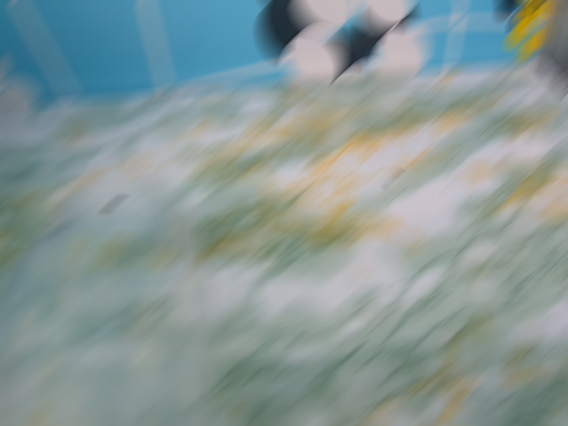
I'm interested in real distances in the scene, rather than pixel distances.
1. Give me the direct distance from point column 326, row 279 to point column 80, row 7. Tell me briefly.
Straight line: 34.0 cm.
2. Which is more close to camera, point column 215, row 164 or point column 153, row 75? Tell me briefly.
point column 215, row 164
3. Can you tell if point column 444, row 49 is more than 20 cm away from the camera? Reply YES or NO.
YES
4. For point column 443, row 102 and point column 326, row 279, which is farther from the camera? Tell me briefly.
I think point column 443, row 102.
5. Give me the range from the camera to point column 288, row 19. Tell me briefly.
Estimated at 42.0 cm.
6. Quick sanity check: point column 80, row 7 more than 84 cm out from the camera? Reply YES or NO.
NO
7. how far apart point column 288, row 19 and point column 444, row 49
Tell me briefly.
Best guess: 16.8 cm.
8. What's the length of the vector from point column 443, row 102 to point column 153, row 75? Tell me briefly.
I'd say 28.9 cm.
